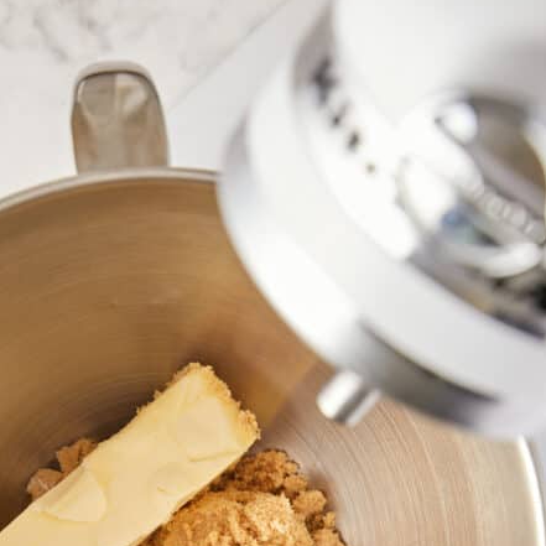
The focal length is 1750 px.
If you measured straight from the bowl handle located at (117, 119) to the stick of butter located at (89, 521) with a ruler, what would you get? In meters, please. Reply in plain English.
The distance separating the bowl handle located at (117, 119) and the stick of butter located at (89, 521) is roughly 0.125 m.
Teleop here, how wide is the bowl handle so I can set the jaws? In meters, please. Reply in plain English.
A grasp on the bowl handle requires a jaw opening of about 0.029 m.
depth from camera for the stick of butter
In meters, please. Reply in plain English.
The distance between the lens and the stick of butter is 0.539 m.
